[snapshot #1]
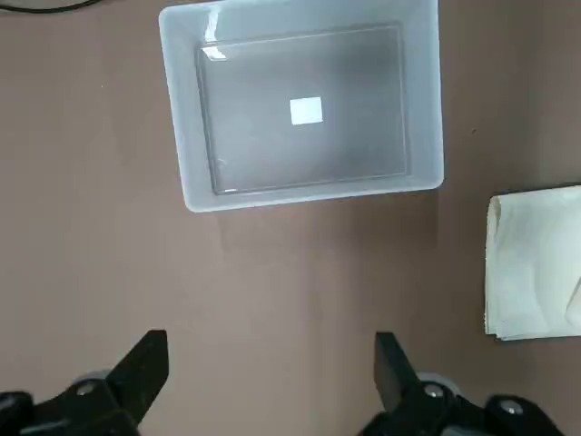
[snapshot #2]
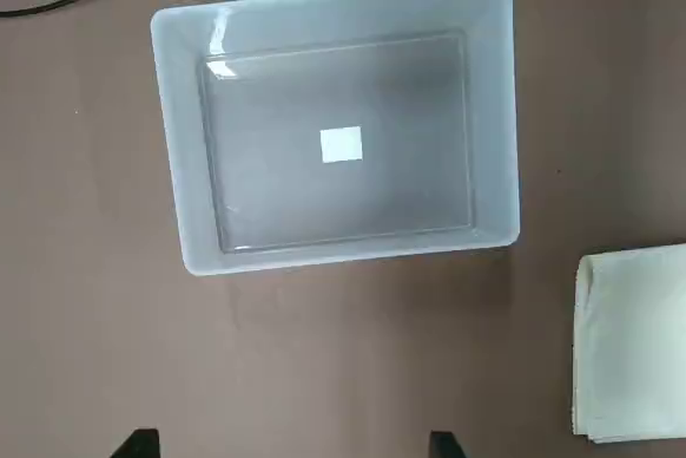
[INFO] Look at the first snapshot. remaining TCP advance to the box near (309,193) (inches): 13
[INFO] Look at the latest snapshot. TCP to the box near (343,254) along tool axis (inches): 12
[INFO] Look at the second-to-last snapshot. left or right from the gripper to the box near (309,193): right
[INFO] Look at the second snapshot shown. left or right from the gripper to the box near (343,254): right
